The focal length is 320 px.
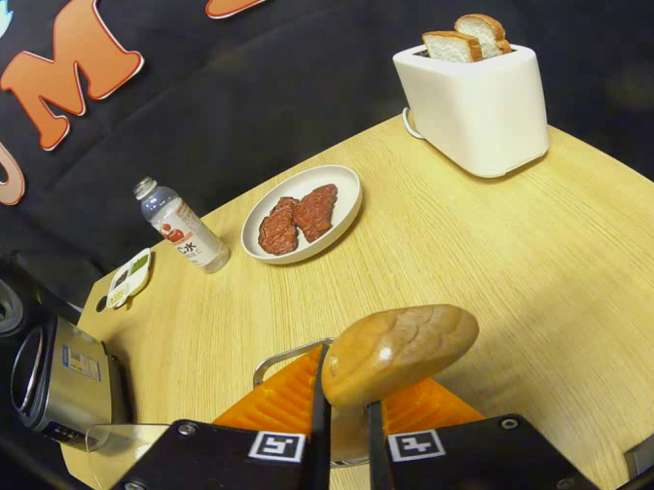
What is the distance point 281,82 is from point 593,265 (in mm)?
598

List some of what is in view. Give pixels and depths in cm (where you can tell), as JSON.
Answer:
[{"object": "small white-and-green packet", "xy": [127, 279], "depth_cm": 62.8}, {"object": "wooden spoon", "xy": [400, 353]}]

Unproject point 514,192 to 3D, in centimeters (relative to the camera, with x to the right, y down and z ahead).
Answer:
(21.0, -6.1, 30.1)

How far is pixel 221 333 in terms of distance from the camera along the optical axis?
37.6cm

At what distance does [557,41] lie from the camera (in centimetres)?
37.5

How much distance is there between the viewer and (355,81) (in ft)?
1.776

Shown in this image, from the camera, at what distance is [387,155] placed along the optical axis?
485 millimetres

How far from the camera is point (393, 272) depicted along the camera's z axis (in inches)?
12.50

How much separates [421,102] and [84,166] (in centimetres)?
75.8

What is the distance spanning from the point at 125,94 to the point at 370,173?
53.9 cm

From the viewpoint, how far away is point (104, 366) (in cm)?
34.8

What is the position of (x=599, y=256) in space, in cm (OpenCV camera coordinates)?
(23.9, 2.0, 19.9)

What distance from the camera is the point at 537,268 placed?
23.2 cm

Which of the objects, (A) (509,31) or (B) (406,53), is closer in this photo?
(B) (406,53)

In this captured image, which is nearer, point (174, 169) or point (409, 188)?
point (409, 188)

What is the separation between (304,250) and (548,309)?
272mm

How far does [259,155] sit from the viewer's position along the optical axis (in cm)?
63.6

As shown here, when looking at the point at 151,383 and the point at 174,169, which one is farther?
the point at 174,169
